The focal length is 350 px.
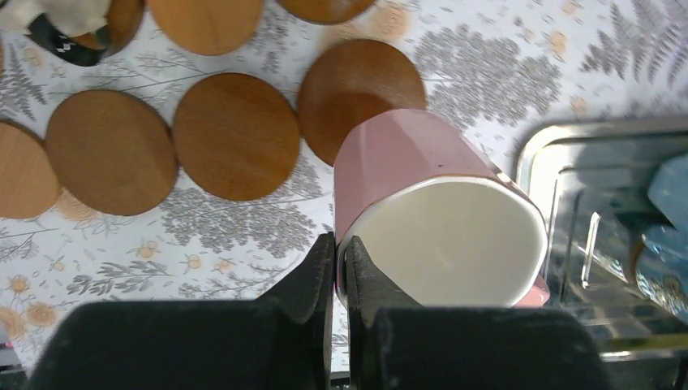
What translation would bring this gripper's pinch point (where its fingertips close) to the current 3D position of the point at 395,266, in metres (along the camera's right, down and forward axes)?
(0.026, 0.014, 0.021)

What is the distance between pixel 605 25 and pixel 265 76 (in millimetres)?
285

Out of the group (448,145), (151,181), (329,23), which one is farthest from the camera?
(151,181)

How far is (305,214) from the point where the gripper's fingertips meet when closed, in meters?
0.18

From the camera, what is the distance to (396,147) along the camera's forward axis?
0.14 meters

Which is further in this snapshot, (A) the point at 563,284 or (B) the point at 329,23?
(A) the point at 563,284

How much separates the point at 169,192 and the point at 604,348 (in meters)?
0.49

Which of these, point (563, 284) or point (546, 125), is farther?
point (563, 284)

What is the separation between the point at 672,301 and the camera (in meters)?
0.31

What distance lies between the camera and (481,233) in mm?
161

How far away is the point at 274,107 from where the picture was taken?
289 mm

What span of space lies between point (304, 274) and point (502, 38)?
281 mm

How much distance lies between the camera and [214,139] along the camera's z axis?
0.30 metres

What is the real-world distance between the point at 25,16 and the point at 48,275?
26.1 cm

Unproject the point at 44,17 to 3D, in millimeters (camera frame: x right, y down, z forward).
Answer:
(-172, -104, 198)

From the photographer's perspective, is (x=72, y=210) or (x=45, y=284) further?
(x=45, y=284)

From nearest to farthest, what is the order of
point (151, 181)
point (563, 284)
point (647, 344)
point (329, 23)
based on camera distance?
point (329, 23) → point (151, 181) → point (563, 284) → point (647, 344)

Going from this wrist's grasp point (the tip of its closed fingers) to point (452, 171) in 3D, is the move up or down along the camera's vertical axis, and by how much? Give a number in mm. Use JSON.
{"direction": "up", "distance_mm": 28}

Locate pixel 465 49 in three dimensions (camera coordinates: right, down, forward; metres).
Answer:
(0.099, -0.124, 0.288)

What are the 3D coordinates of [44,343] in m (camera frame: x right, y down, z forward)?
(-0.322, 0.154, 0.369)

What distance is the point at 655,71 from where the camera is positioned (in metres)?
0.30

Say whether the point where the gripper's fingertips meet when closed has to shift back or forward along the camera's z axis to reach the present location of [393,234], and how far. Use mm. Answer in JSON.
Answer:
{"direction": "forward", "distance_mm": 26}

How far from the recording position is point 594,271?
35.6 cm

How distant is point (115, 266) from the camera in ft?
1.13

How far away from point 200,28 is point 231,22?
25mm

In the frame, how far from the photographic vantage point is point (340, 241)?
125 mm

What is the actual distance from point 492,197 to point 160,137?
0.880ft
